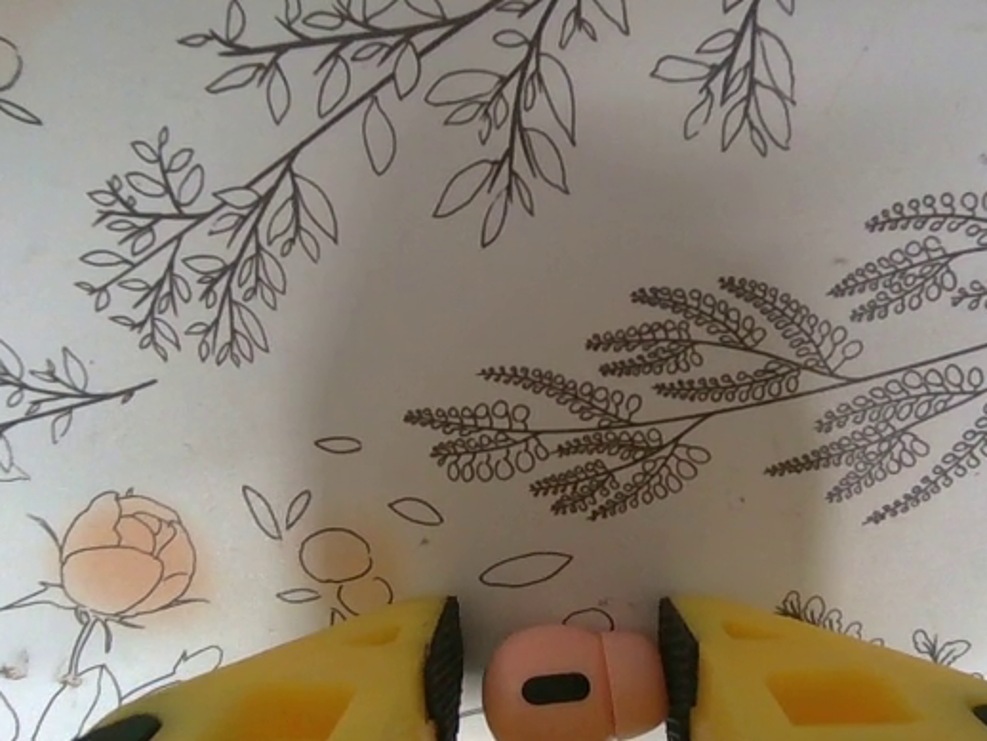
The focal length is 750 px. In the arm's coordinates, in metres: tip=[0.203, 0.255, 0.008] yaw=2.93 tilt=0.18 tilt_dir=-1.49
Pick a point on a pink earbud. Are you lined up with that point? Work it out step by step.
Pink earbud: at (576, 694)
Spot straight below the gripper: (561, 627)
Gap right in the picture ≈ 0.001 m
Gap up in the picture ≈ -0.002 m
Picture right, in the arm's axes = (cos(yaw), sin(yaw)) = (cos(2.93), sin(2.93)) = (-0.978, 0.210)
Picture up, in the arm's axes = (-sin(yaw), cos(yaw)) = (-0.210, -0.978)
Move = gap right · picture right + gap up · picture up = 0.001 · (-0.978, 0.210) + (-0.002) · (-0.210, -0.978) = (-0.001, 0.002) m
Target = tip + move = (0.203, 0.255) + (-0.001, 0.002) = (0.202, 0.257) m
Distance to move = √((-0.001)² + 0.002²) = 0.002 m
Lined up (within 0.02 m)? 0.002 < 0.02, so yes
